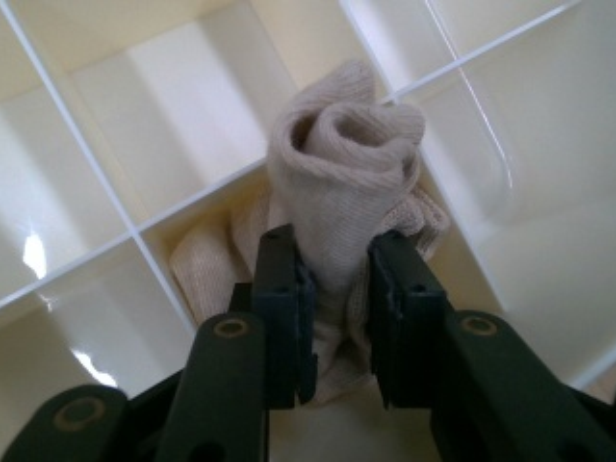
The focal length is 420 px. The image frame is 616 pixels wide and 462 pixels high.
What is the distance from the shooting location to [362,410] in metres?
0.137

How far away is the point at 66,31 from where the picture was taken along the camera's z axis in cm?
10.5

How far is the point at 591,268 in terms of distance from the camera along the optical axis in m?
0.099

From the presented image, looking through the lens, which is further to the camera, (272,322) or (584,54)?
(584,54)

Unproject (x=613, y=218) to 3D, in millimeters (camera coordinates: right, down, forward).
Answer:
(82, -3, 114)

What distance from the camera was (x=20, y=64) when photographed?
0.106 metres

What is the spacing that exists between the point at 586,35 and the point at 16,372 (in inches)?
7.19

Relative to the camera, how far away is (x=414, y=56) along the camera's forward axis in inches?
5.82

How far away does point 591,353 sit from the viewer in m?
0.071

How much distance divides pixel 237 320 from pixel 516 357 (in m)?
0.043

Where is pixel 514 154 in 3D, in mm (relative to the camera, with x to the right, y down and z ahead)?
(73, -27, 150)

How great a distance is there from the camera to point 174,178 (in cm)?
12.7

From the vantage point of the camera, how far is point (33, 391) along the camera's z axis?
4.61 inches

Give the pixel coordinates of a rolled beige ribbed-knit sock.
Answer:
(341, 183)

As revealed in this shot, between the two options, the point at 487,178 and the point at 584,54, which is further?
the point at 487,178

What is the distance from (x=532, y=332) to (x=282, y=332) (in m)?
0.055

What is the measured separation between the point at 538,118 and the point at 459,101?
0.088 feet
